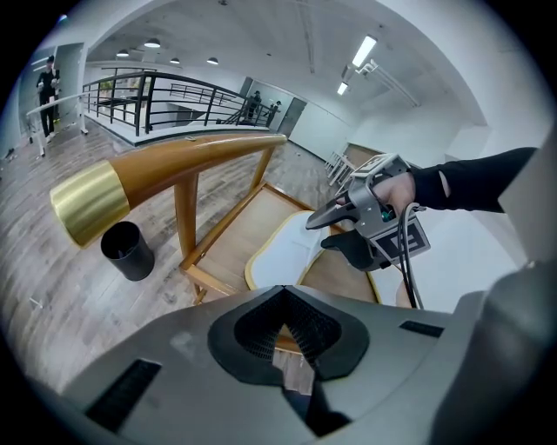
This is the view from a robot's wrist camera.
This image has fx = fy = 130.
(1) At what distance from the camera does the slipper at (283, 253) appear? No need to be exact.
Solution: 8 inches.
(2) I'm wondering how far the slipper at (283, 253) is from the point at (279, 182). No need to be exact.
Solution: 76 inches.
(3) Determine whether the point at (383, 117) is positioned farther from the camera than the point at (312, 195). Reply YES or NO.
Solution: YES.
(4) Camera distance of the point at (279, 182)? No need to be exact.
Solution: 80 inches.
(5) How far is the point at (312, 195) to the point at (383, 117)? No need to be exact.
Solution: 138 inches.
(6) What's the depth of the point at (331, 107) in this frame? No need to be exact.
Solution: 162 inches.
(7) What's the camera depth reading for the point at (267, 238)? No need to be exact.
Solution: 9 inches.
